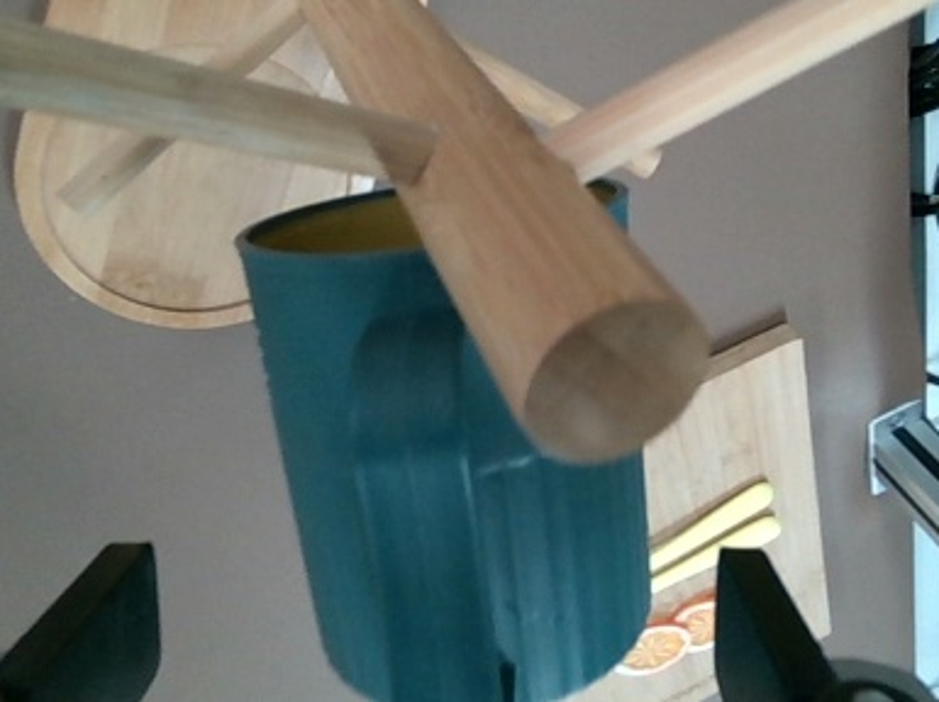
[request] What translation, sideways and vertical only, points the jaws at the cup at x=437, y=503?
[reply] 0.1 inches right and 0.9 inches up to line up with the cup at x=437, y=503.
